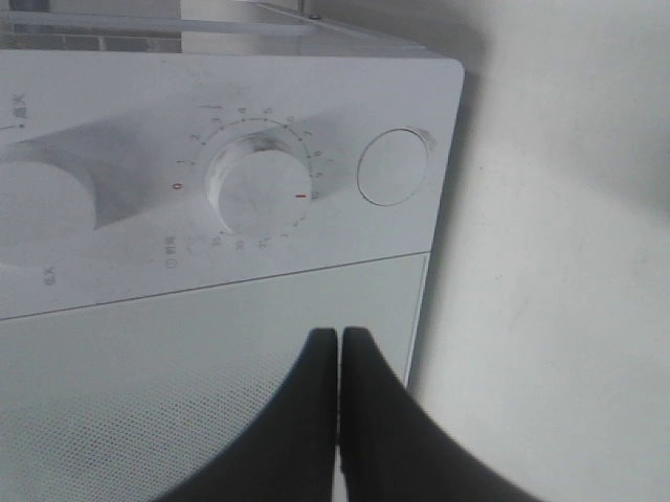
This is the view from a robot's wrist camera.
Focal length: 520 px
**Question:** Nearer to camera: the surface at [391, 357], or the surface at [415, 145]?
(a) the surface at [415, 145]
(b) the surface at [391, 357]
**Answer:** (a) the surface at [415, 145]

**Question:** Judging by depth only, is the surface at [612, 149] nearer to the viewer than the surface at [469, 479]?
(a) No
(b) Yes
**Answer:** (a) No

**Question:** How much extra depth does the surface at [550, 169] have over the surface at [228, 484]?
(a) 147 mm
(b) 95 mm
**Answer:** (a) 147 mm

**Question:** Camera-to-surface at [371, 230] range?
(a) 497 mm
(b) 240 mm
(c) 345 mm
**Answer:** (b) 240 mm

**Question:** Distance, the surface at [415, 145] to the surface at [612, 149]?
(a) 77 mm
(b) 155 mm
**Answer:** (a) 77 mm

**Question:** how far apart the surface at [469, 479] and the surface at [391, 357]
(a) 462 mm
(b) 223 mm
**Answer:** (b) 223 mm

